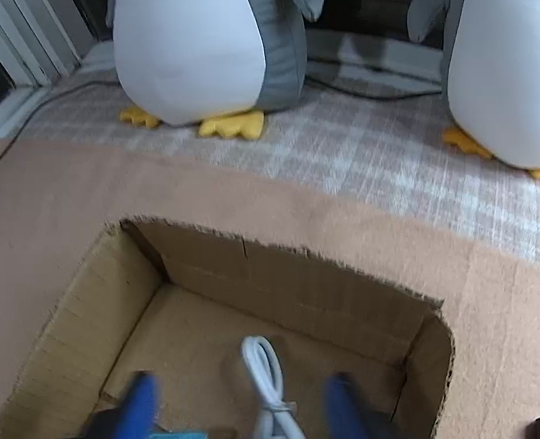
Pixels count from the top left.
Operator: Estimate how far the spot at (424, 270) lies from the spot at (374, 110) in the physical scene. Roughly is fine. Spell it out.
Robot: sixteen centimetres
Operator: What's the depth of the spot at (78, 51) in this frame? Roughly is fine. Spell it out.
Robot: forty-eight centimetres
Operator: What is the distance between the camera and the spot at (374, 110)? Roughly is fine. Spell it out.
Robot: thirty centimetres
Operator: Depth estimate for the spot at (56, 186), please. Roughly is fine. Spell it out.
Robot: thirty-two centimetres
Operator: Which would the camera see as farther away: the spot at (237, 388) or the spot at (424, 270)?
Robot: the spot at (424, 270)
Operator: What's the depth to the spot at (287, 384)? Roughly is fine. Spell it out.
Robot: seventeen centimetres
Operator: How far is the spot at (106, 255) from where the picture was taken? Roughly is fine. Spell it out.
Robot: eighteen centimetres
